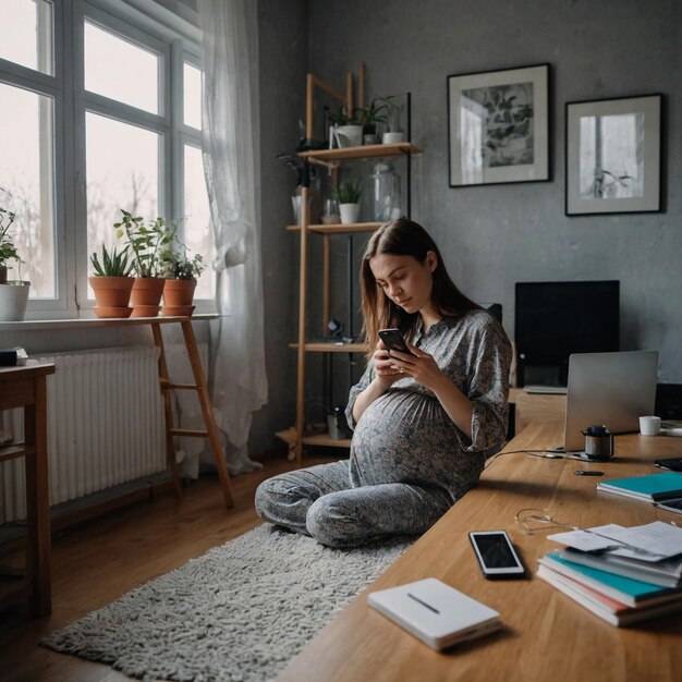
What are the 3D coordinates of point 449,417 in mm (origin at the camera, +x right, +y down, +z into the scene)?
(304, 215, 2076)

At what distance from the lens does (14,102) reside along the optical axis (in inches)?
107

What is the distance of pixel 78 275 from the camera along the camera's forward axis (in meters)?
3.01

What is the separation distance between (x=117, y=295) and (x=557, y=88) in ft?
8.66

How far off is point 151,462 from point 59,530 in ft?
1.80

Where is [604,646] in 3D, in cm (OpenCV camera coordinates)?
(33, 38, 93)

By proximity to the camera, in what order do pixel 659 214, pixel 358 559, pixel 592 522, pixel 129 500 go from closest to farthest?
1. pixel 592 522
2. pixel 358 559
3. pixel 129 500
4. pixel 659 214

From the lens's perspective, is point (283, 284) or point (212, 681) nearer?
point (212, 681)

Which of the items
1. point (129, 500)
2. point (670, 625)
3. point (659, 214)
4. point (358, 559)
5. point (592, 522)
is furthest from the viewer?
point (659, 214)

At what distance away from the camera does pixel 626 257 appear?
3951mm

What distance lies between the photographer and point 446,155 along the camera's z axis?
4297mm

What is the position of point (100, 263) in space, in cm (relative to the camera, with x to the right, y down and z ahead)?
(-102, -33, 314)

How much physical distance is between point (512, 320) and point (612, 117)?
120cm

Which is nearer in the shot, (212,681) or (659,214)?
(212,681)

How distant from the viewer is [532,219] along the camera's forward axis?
4.13 meters

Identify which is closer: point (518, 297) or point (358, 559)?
point (358, 559)

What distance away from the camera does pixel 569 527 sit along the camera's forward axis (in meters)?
1.36

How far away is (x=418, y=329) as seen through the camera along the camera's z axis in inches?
89.6

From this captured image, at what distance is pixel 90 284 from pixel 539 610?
2356 millimetres

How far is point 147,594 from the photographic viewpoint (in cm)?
211

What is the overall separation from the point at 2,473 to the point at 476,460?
1.57 m

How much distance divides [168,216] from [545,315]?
200 centimetres

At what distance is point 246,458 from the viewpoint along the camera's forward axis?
387 centimetres
